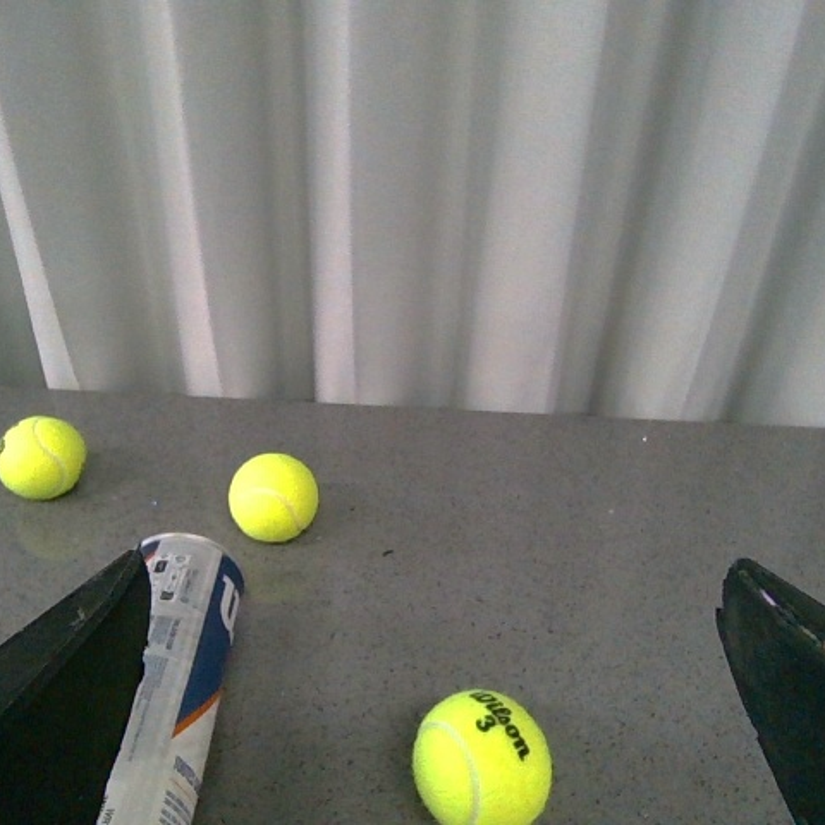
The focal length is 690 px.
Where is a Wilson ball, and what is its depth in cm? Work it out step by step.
Pixel: (483, 757)
Edge pixels: (411, 757), (550, 757)
Apparent size = 550 - 411 = 139 px
Real size ≈ 6.6 cm
Distance = focal length × real size / apparent size = 690 × 6.6 / 139 = 32.8 cm
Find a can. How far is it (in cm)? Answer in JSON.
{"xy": [179, 660], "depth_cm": 35.0}
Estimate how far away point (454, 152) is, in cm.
61.1
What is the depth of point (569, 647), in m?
0.44
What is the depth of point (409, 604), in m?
0.47
